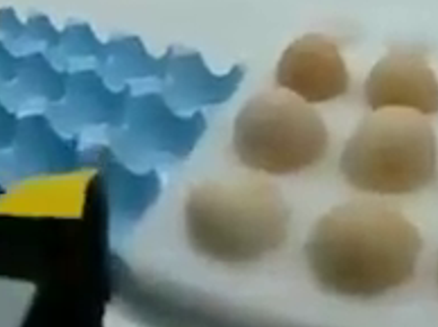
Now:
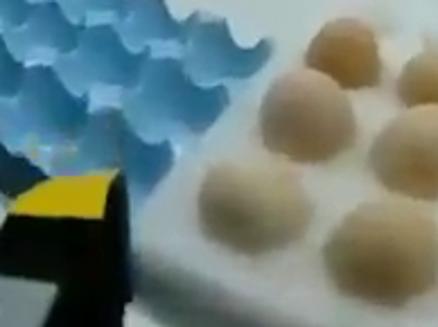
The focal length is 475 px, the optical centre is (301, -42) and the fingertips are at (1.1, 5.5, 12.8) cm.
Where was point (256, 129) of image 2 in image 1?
[232, 147]
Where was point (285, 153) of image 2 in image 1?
[262, 167]
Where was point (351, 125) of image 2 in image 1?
[321, 134]
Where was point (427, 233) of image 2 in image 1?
[399, 226]
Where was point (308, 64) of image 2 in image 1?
[278, 82]
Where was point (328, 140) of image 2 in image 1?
[301, 151]
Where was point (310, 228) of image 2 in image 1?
[288, 233]
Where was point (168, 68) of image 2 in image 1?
[150, 104]
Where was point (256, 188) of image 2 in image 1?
[236, 201]
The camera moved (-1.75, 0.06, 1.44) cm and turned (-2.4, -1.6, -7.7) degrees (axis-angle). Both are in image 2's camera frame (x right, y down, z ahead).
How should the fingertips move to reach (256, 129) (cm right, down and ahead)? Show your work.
Same point in image 1: (232, 147)
Lens distortion: too large to triangulate
Depth by eye ≈ 20.1 cm
Right of the camera ≈ -2.0 cm
Down from the camera ≈ 7.6 cm
Offset = (right, down, depth) − fingertips = (-2.0, 7.6, 20.1) − (1.1, 5.5, 12.8) = (-3.1, 2.1, 7.3) cm
Would the fingertips close on that exact spot? no
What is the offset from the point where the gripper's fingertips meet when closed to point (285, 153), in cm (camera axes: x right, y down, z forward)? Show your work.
Same point in image 1: (262, 167)
Lens distortion: too large to triangulate
Depth by eye ≈ 19.0 cm
Right of the camera ≈ -0.7 cm
Down from the camera ≈ 8.3 cm
Offset = (right, down, depth) − fingertips = (-0.7, 8.3, 19.0) − (1.1, 5.5, 12.8) = (-1.8, 2.8, 6.2) cm
Would the fingertips close on that exact spot? no
